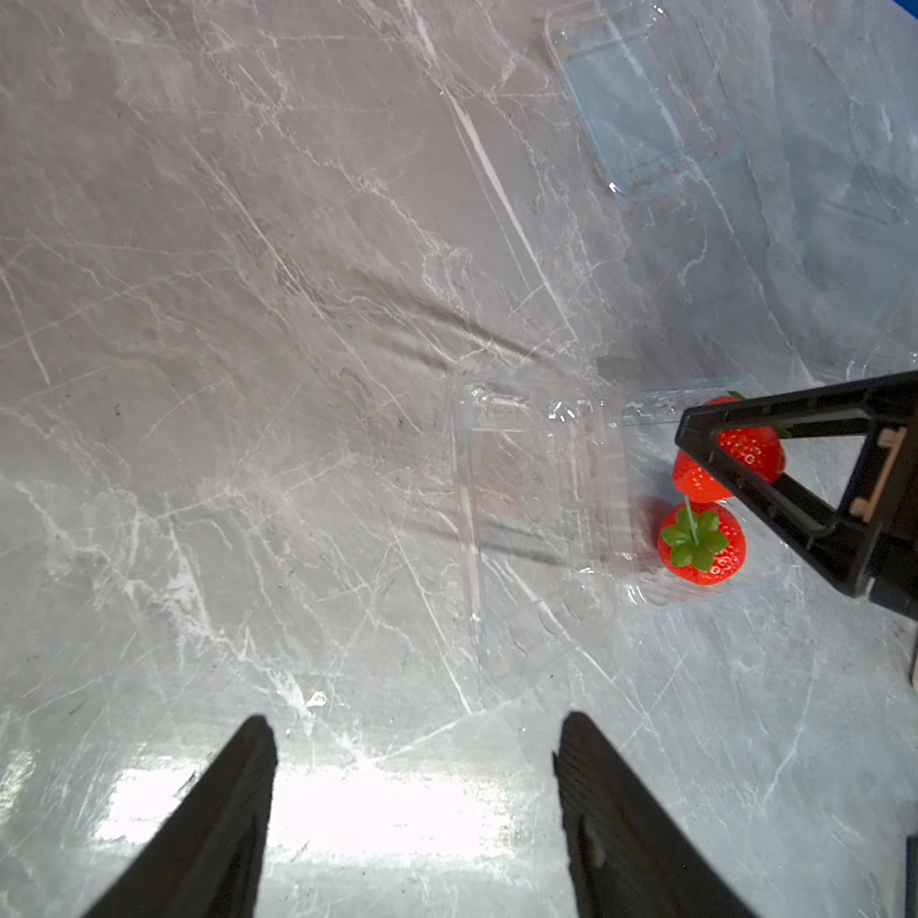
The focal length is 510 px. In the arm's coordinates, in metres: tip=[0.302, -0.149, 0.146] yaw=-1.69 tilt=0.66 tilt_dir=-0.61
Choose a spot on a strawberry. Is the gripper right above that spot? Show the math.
Strawberry: at (704, 543)
Going straight down, the gripper lands at: (316, 610)
Offset right in the image ≈ 0.179 m
Offset up in the image ≈ 0.024 m
Image right, in the arm's axes = (cos(yaw), sin(yaw)) = (cos(-1.69), sin(-1.69)) = (-0.119, -0.993)
Image up, in the arm's axes = (-sin(yaw), cos(yaw)) = (0.993, -0.119)
Move = offset right · image right + offset up · image up = 0.179 · (-0.119, -0.993) + 0.024 · (0.993, -0.119) = (0.003, -0.181) m
New position = tip + move = (0.302, -0.149) + (0.003, -0.181) = (0.305, -0.330) m
Distance to move = √(0.003² + (-0.181)²) = 0.181 m
Lined up (within 0.02 m)? 0.181 ≥ 0.02, so no
